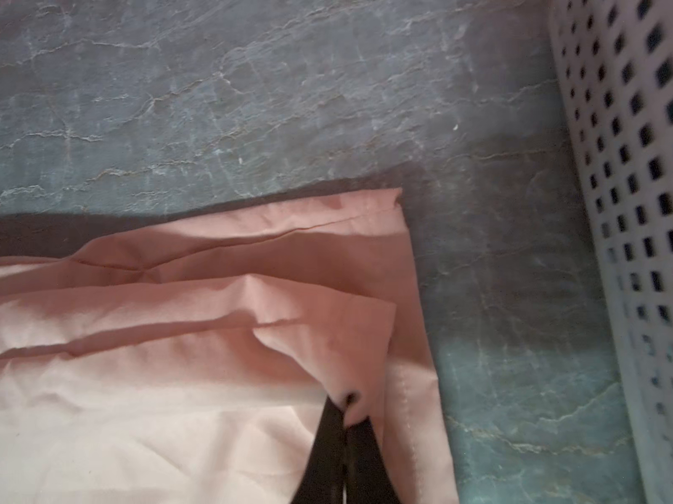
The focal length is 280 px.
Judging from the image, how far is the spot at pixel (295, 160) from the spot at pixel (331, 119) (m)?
0.033 metres

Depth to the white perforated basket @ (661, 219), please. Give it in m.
0.087 metres

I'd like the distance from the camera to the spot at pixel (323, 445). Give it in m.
0.070 metres

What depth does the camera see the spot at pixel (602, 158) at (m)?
0.115 metres

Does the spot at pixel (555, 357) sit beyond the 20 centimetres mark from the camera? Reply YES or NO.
NO

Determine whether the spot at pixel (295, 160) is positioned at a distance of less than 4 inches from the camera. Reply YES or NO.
NO

